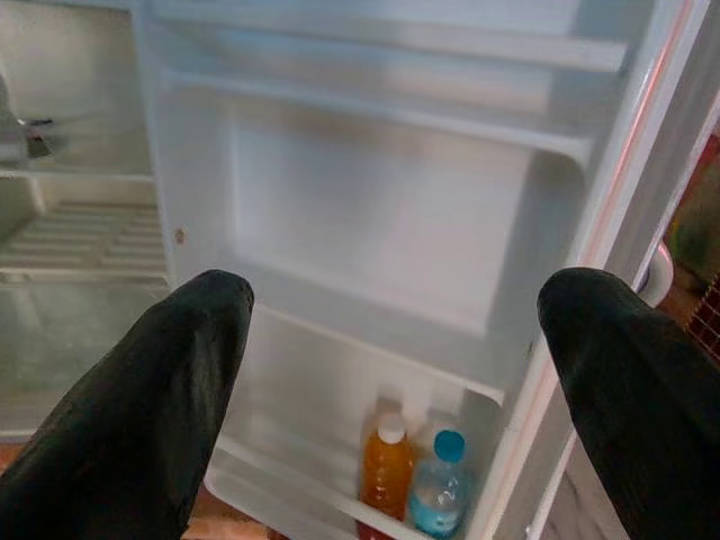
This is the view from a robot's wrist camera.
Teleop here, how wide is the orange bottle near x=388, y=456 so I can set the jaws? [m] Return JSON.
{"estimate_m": 0.06}

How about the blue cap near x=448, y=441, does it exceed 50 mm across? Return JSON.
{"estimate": false}

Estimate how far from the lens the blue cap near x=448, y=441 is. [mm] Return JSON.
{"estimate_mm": 464}

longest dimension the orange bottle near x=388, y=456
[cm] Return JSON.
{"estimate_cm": 10}

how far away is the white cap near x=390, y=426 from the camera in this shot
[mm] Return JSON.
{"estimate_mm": 500}

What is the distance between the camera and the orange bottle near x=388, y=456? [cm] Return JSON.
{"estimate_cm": 49}

